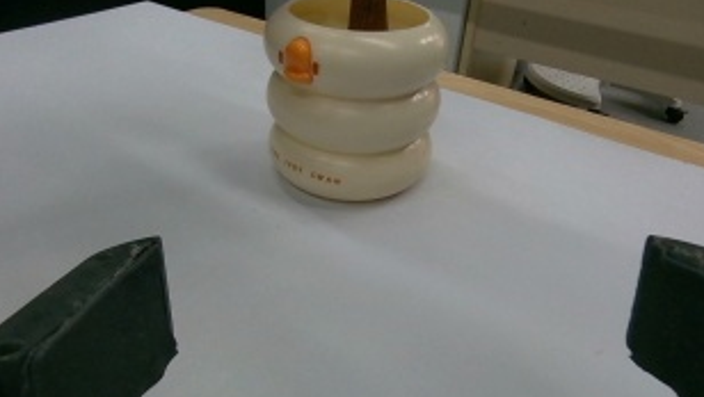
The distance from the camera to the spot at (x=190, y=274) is 24.1 cm.
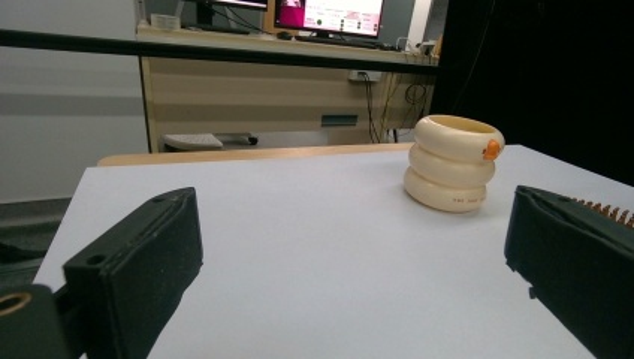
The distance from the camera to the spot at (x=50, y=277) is 23.2 cm.
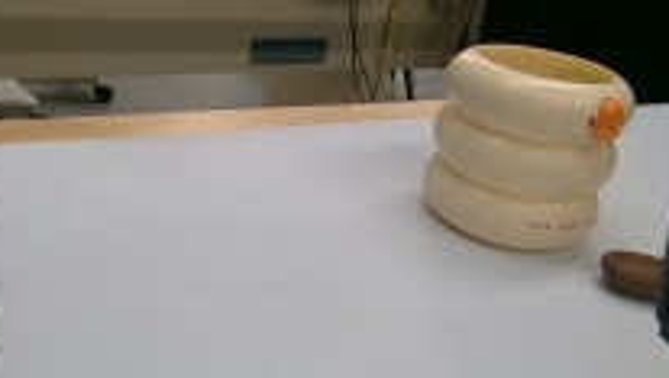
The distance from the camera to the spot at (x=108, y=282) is 31.9 cm.
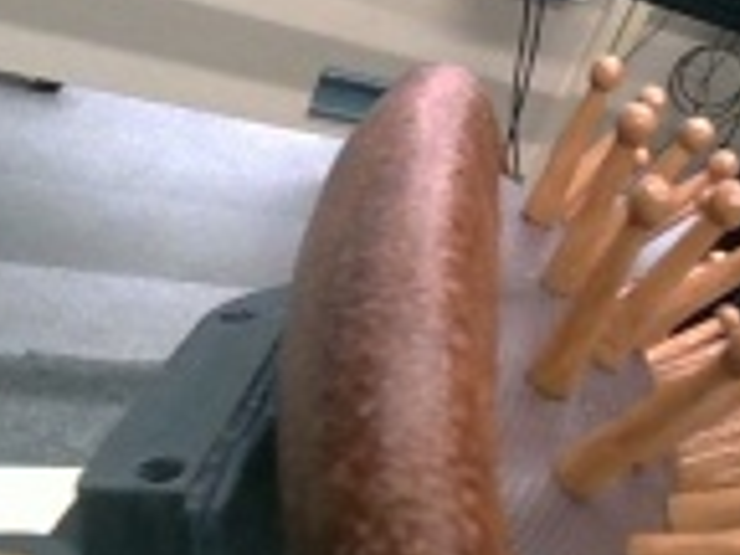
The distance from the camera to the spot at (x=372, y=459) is 5.4 cm.
